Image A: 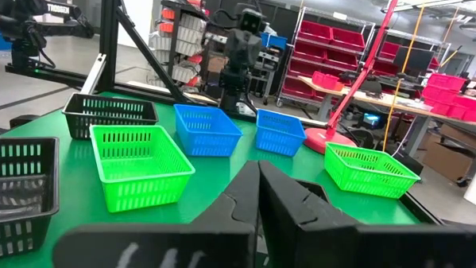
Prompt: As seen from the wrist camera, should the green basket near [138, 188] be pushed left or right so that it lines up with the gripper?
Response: right

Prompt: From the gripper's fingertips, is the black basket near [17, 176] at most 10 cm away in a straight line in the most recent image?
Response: no

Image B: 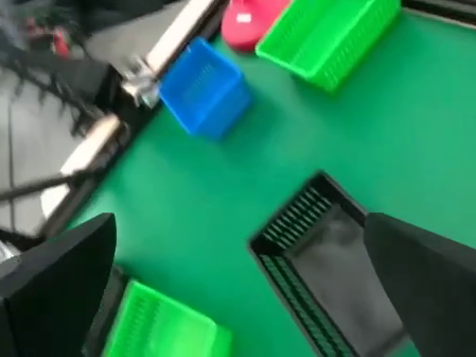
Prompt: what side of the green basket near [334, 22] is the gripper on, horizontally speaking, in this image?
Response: left

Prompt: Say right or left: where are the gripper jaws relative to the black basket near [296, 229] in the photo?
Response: left

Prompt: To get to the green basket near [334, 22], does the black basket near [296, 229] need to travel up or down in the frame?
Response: up

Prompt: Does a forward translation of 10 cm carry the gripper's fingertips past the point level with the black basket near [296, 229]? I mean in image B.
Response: no

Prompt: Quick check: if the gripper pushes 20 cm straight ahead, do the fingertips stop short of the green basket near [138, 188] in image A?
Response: no

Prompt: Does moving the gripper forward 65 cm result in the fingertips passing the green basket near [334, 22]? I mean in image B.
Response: yes

